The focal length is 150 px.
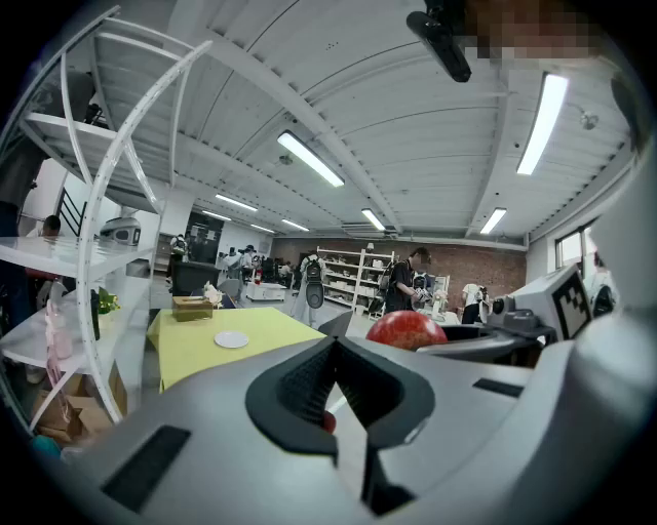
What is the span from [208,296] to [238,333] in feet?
0.832

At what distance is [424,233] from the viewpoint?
4.288m

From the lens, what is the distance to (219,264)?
15.688ft

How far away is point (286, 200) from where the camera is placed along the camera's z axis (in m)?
4.160

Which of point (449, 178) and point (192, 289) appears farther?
point (449, 178)

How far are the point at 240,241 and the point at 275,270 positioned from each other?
1620 millimetres

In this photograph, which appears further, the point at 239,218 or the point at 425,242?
the point at 239,218

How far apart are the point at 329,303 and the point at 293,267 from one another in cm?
201.3

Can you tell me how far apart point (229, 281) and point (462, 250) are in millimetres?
5533

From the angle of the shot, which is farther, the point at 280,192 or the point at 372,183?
the point at 280,192

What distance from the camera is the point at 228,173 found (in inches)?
115.22

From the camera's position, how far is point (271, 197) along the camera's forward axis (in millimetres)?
4088

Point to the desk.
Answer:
(189,355)

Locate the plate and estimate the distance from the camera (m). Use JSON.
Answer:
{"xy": [231, 339], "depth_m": 0.583}

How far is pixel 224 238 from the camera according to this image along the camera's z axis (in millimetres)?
4645

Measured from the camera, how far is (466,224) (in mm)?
3245

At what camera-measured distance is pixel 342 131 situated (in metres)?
1.660

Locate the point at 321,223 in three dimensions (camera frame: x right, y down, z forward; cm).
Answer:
(-36.7, -136.7, 563.8)

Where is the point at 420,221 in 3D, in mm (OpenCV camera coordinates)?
(2491, -1063, 3939)
